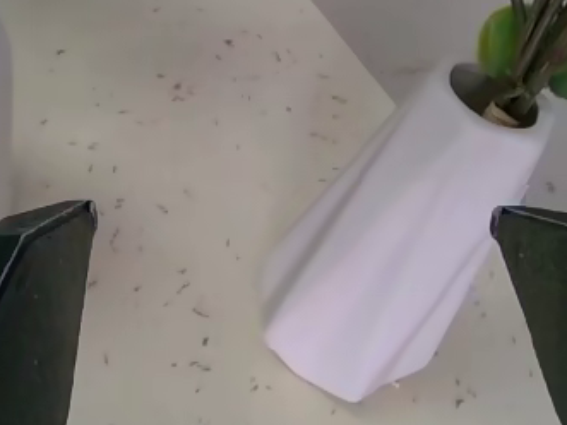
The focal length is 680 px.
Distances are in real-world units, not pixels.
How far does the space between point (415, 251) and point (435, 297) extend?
2.2cm

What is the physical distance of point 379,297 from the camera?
0.258 meters

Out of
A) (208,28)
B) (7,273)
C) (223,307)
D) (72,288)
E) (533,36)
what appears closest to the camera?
(7,273)

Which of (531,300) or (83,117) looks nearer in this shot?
(531,300)

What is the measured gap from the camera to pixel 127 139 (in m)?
0.350

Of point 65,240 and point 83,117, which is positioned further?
point 83,117

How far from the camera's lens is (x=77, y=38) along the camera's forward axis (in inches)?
15.26

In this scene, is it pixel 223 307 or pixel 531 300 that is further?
pixel 223 307

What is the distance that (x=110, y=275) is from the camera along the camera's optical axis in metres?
0.300

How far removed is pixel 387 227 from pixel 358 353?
0.059 meters

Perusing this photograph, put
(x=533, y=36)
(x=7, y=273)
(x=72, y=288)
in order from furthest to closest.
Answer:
(x=533, y=36) → (x=72, y=288) → (x=7, y=273)

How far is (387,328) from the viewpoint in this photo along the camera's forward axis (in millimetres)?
264

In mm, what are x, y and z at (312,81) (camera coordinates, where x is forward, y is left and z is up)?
(431, -18, 84)

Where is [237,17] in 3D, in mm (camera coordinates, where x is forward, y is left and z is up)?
(450, 31, 132)

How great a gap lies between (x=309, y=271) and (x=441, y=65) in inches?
3.73

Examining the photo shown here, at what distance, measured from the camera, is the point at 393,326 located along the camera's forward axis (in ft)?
0.863

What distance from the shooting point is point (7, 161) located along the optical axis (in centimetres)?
25.9

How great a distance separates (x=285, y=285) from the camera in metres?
0.293

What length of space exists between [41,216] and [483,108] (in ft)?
0.612

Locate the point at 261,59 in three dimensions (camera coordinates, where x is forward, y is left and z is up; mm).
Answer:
(429, 14, 99)

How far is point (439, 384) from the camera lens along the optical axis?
0.328 meters

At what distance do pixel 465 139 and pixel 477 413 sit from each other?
0.155 m

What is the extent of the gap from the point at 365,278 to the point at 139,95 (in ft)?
0.605
